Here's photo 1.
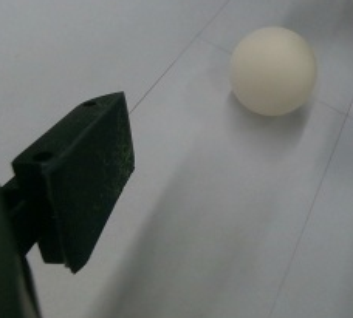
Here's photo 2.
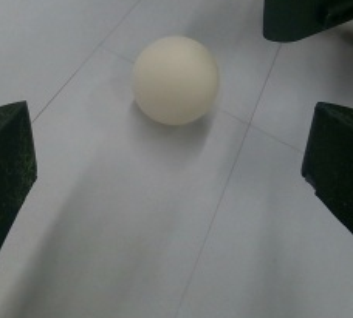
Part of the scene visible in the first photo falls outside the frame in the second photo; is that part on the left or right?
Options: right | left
left
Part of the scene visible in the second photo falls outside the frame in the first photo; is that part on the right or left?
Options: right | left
right
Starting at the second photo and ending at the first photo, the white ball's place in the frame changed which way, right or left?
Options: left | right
right
